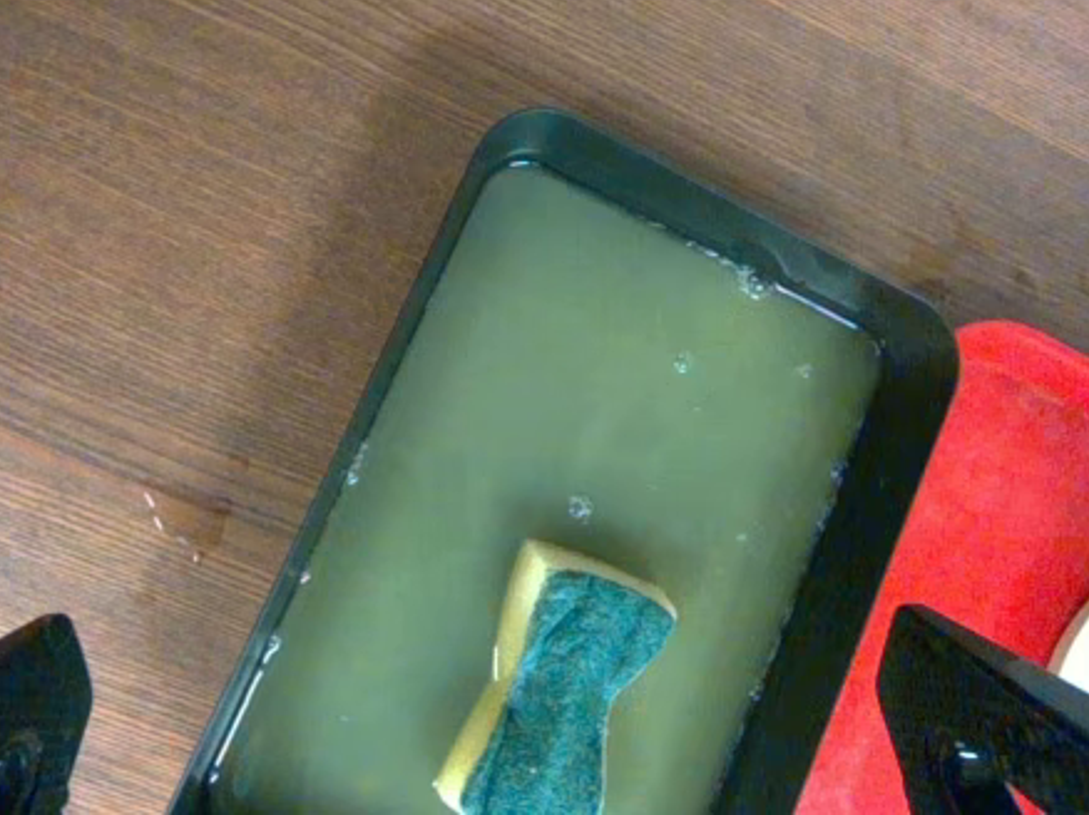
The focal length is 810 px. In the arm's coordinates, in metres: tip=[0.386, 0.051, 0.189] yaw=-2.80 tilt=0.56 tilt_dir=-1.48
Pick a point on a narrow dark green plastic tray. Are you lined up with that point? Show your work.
Narrow dark green plastic tray: at (545, 140)
Going straight down, the gripper lands at: (402, 507)
Error right in the picture ≈ 0.047 m
Error up in the picture ≈ 0.129 m
Picture right, in the arm's axes = (cos(yaw), sin(yaw)) = (cos(-2.80), sin(-2.80)) = (-0.942, -0.335)
Picture up, in the arm's axes = (-sin(yaw), cos(yaw)) = (0.335, -0.942)
Move = error right * picture right + error up * picture up = 0.047 * (-0.942, -0.335) + 0.129 * (0.335, -0.942) = (-0.001, -0.137) m
Target = tip + move = (0.386, 0.051) + (-0.001, -0.137) = (0.385, -0.086) m
Distance to move = sqrt((-0.001)^2 + (-0.137)^2) = 0.137 m
Lined up (within 0.02 m)? 0.137 >= 0.02, so no
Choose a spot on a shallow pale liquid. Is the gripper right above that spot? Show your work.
Shallow pale liquid: at (622, 416)
Going straight down, the gripper lands at: (402, 507)
Error right in the picture ≈ 0.082 m
Error up in the picture ≈ 0.033 m
Picture right, in the arm's axes = (cos(yaw), sin(yaw)) = (cos(-2.80), sin(-2.80)) = (-0.942, -0.335)
Picture up, in the arm's axes = (-sin(yaw), cos(yaw)) = (0.335, -0.942)
Move = error right * picture right + error up * picture up = 0.082 * (-0.942, -0.335) + 0.033 * (0.335, -0.942) = (-0.066, -0.059) m
Target = tip + move = (0.386, 0.051) + (-0.066, -0.059) = (0.320, -0.008) m
Distance to move = sqrt((-0.066)^2 + (-0.059)^2) = 0.089 m
Lined up (within 0.02 m)? 0.089 >= 0.02, so no
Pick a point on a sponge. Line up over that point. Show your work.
Sponge: at (590, 619)
Going straight down, the gripper lands at: (402, 507)
Error right in the picture ≈ 0.062 m
Error up in the picture ≈ -0.036 m
Picture right, in the arm's axes = (cos(yaw), sin(yaw)) = (cos(-2.80), sin(-2.80)) = (-0.942, -0.335)
Picture up, in the arm's axes = (-sin(yaw), cos(yaw)) = (0.335, -0.942)
Move = error right * picture right + error up * picture up = 0.062 * (-0.942, -0.335) + (-0.036) * (0.335, -0.942) = (-0.070, 0.013) m
Target = tip + move = (0.386, 0.051) + (-0.070, 0.013) = (0.316, 0.064) m
Distance to move = sqrt((-0.070)^2 + 0.013^2) = 0.071 m
Lined up before the move (within 0.02 m)? 0.071 >= 0.02, so no
